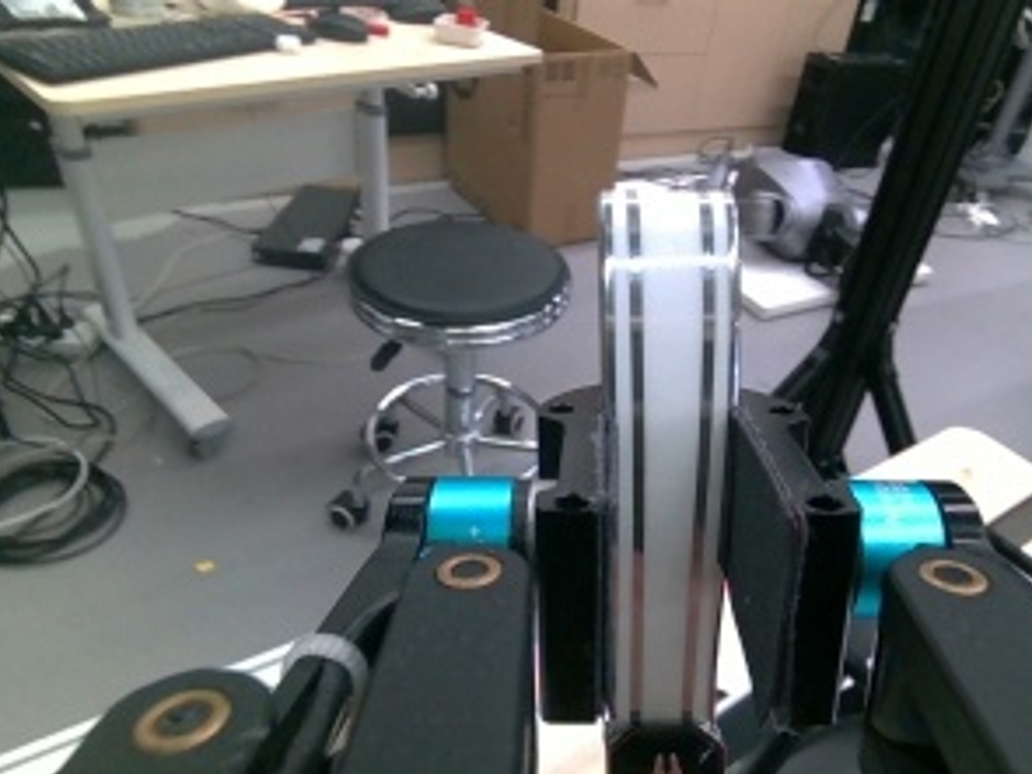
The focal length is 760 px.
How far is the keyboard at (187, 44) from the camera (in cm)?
104.8
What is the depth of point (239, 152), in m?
1.598
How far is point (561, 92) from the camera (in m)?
2.014
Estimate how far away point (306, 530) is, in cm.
126.0
